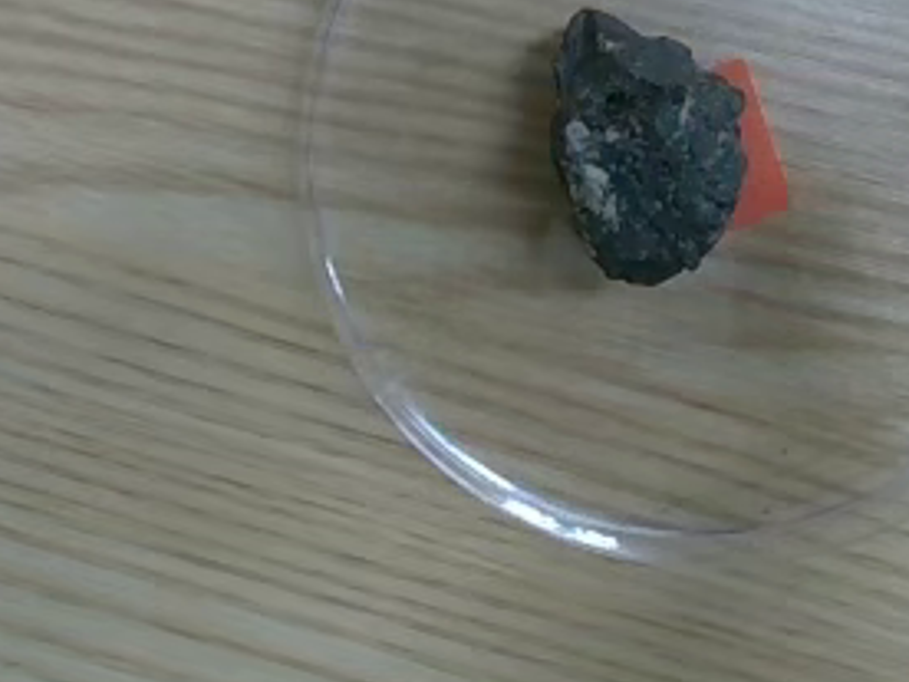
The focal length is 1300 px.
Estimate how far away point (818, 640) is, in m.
0.158
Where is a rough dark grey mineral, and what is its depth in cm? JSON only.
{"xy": [647, 140], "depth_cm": 13.8}
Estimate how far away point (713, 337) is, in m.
0.159
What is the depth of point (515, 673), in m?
0.160
